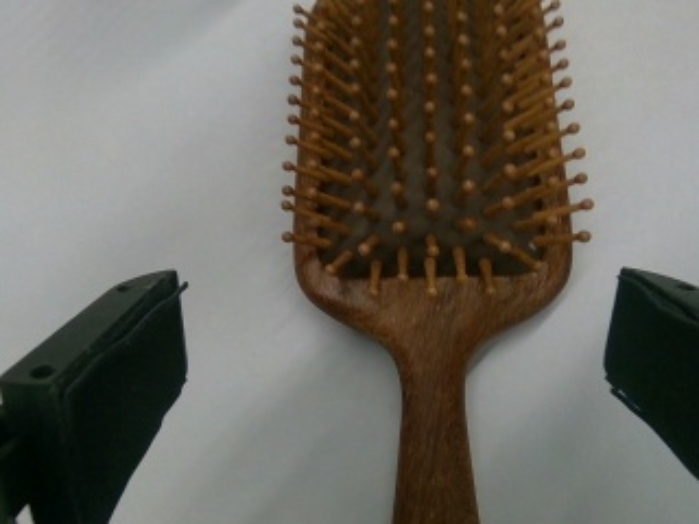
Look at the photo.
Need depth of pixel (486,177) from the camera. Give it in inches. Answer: Around 5.5 inches.
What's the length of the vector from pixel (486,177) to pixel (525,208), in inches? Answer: Around 0.6 inches.
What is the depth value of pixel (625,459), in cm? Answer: Around 13.1 centimeters.
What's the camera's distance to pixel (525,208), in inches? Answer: Around 5.4 inches.
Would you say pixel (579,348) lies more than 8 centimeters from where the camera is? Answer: Yep.
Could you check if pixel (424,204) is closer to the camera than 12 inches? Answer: Yep.
